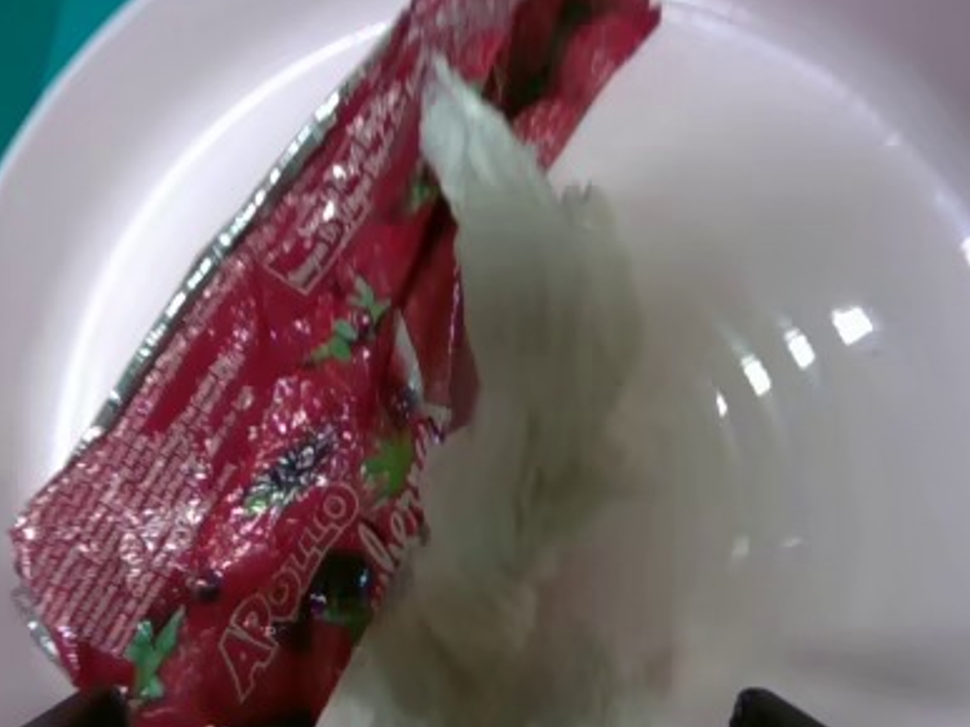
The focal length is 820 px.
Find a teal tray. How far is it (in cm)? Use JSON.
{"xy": [6, 33], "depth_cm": 15.0}
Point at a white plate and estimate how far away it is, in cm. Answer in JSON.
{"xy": [891, 161], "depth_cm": 10.6}
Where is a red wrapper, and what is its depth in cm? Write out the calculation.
Position in the image: (216, 535)
Edge pixels: (184, 291), (444, 430)
Apparent span = sqrt((444 - 184)^2 + (430 - 291)^2) = 295 px
Real span: about 4.3 cm
Depth = focal length * real span / apparent span = 820 * 4.3 / 295 = 12.0 cm
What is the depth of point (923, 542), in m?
0.111
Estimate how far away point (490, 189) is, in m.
0.098
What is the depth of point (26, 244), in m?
0.134
